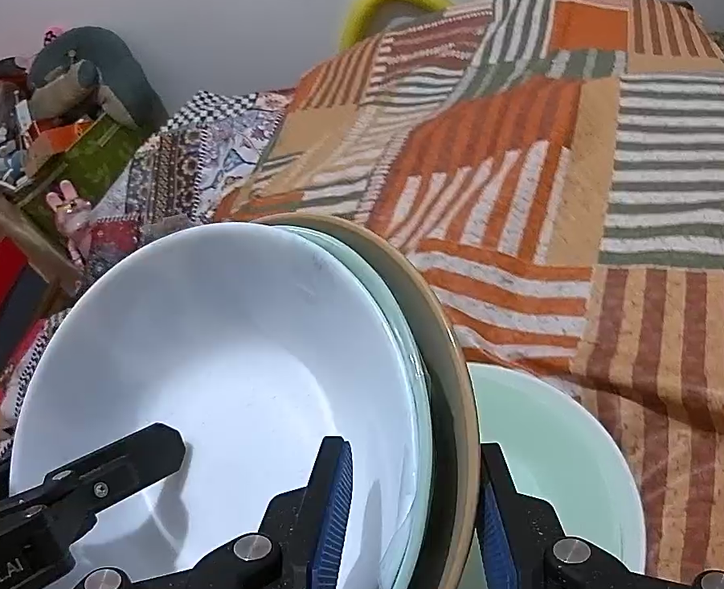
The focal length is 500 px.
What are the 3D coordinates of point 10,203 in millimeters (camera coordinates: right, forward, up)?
(-1272, 1444, 350)

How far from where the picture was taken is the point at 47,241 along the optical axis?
153.4 centimetres

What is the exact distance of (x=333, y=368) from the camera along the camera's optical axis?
0.475 ft

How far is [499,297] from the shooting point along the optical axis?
279 mm

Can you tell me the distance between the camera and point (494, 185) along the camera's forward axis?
326 millimetres

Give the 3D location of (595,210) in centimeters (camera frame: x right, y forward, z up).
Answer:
(15.2, 29.8, 5.8)

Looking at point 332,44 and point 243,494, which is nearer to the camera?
point 243,494

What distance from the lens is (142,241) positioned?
0.952 meters

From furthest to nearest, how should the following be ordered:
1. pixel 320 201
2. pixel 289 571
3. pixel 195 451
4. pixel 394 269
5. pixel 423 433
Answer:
pixel 320 201, pixel 195 451, pixel 394 269, pixel 423 433, pixel 289 571

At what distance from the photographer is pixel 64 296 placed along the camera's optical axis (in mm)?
1079

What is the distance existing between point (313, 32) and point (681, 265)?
1510 millimetres

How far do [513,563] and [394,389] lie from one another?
0.052m

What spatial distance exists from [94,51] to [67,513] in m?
1.790

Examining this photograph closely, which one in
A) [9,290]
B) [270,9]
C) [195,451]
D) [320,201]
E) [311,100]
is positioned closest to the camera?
[195,451]

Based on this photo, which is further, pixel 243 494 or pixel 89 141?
pixel 89 141

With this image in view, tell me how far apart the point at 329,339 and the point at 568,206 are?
0.766ft

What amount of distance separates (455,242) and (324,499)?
0.234 meters

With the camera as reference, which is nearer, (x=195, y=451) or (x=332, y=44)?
(x=195, y=451)

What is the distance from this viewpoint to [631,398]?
0.673ft

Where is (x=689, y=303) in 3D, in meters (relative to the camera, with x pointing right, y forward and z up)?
(0.171, 0.221, -0.002)

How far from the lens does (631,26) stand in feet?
1.798

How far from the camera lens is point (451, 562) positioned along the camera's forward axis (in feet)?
0.291

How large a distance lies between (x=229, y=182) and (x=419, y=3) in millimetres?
935
